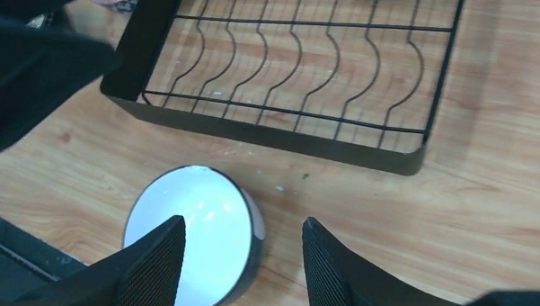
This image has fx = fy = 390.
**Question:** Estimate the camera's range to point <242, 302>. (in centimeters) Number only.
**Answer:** 32.1

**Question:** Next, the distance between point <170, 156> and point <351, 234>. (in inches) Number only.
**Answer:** 7.8

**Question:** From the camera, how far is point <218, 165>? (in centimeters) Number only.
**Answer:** 37.2

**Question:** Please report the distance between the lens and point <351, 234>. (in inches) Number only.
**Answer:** 12.3

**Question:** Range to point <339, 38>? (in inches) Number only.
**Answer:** 14.8

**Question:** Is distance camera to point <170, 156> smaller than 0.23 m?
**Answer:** no

